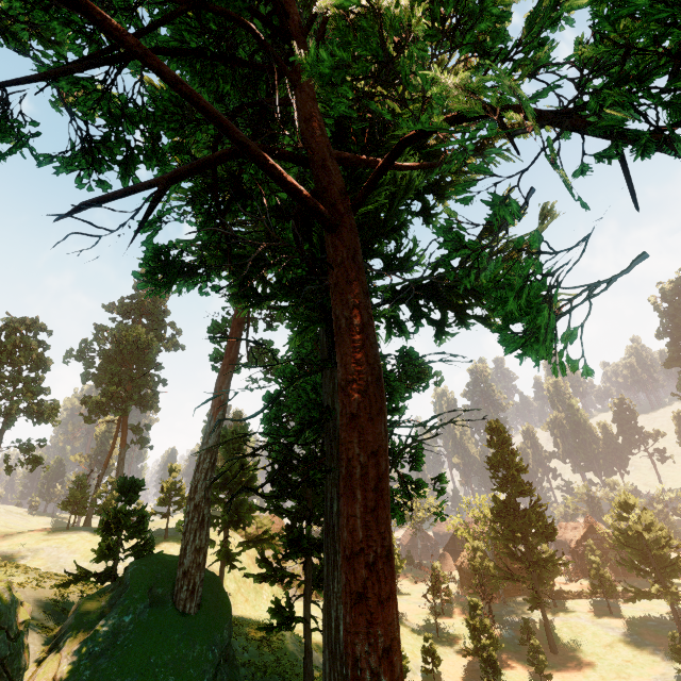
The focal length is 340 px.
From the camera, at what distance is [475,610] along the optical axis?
33156 millimetres

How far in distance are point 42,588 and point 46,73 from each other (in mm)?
30856

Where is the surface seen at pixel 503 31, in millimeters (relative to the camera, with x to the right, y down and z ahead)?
(1500, -2839, 3127)

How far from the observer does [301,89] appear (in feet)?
16.3

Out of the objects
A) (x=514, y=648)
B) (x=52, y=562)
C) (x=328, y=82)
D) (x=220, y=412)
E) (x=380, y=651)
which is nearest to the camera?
(x=380, y=651)

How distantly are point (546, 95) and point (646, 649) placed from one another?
5550 cm

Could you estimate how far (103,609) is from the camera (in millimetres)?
18859

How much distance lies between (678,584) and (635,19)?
79.1 meters

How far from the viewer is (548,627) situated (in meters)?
37.3

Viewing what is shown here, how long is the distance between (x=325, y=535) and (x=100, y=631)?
14.6 metres

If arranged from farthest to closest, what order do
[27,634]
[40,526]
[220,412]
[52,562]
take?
[40,526], [52,562], [220,412], [27,634]

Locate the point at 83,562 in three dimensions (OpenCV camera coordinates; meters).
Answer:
(-25.23, 21.79, 33.44)

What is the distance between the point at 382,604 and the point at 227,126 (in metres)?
4.07

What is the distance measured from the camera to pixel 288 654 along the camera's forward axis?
2608 centimetres

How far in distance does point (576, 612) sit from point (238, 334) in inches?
2157

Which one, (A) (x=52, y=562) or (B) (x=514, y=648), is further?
(B) (x=514, y=648)

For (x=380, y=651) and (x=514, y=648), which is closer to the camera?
(x=380, y=651)

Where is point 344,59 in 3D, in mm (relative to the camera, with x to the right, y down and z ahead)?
(30, -2273, 2750)

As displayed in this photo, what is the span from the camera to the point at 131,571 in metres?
20.9

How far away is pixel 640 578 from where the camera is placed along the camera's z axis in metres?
54.6

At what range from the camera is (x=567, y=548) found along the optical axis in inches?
2788

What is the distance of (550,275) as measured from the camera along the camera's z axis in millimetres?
2447

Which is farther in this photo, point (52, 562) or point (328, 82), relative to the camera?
point (52, 562)
